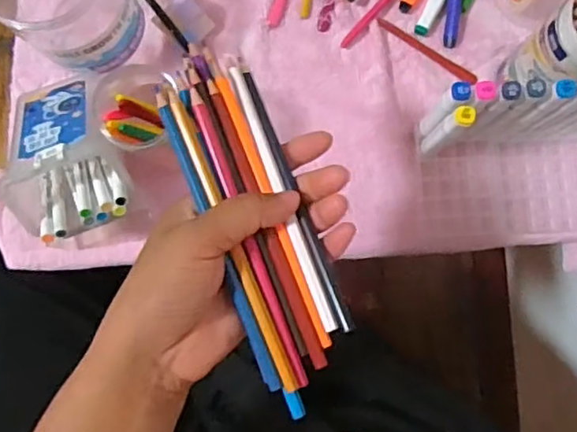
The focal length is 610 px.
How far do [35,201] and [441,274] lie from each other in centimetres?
75.5

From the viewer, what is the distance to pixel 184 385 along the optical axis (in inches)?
12.83

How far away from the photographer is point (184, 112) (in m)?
0.342

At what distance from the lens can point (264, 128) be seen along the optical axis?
1.181 feet

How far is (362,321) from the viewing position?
103.1 cm

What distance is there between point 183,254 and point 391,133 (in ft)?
1.050

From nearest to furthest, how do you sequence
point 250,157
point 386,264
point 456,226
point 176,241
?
point 176,241 → point 250,157 → point 456,226 → point 386,264

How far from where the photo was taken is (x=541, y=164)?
22.77 inches

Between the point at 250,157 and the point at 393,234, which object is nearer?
the point at 250,157

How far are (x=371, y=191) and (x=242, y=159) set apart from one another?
0.238 metres

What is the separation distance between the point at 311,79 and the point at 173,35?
135mm

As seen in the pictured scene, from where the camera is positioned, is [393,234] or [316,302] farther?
[393,234]

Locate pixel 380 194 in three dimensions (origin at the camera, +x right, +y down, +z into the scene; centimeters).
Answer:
(8.5, -2.0, 56.4)

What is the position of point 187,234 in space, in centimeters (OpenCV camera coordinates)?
(-5.0, 0.9, 31.1)

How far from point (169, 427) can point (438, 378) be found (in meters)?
0.805

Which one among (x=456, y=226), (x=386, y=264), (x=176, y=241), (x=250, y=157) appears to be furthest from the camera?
(x=386, y=264)

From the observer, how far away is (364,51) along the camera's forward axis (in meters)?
0.588

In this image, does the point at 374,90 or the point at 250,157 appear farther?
the point at 374,90

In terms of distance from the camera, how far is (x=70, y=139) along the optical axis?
0.485 metres

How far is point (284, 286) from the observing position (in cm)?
34.1

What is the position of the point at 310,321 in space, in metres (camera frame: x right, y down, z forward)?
(0.013, 0.057, 0.340)

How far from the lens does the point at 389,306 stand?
1.043 metres

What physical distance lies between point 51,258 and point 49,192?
101 mm
